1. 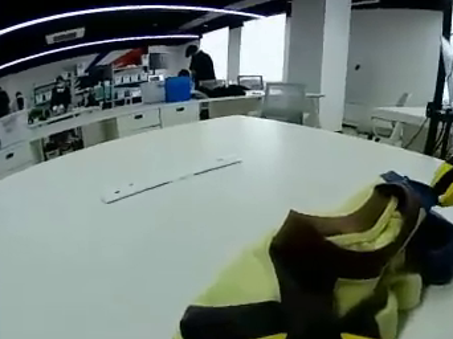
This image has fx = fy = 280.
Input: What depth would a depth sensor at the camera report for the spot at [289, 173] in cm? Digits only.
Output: 50.9
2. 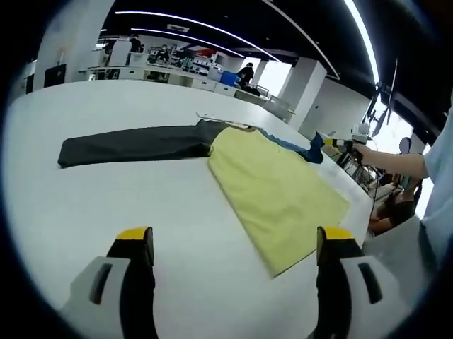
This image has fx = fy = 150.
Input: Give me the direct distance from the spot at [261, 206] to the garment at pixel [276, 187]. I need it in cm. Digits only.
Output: 7.3
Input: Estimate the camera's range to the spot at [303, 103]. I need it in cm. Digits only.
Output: 360.6
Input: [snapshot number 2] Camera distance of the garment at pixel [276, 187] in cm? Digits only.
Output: 28.3
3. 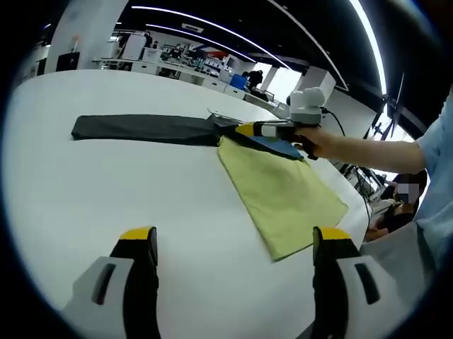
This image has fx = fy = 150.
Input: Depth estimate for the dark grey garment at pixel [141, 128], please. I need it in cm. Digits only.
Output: 23.7
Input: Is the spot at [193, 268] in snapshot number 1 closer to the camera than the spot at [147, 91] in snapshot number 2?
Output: Yes.
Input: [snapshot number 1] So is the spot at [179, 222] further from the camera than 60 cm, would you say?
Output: No.
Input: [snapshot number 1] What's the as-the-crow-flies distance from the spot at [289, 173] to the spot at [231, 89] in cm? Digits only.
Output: 263.8
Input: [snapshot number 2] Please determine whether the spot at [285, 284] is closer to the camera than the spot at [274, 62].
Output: Yes.
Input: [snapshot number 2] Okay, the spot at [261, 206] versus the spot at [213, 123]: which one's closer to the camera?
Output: spot at [261, 206]
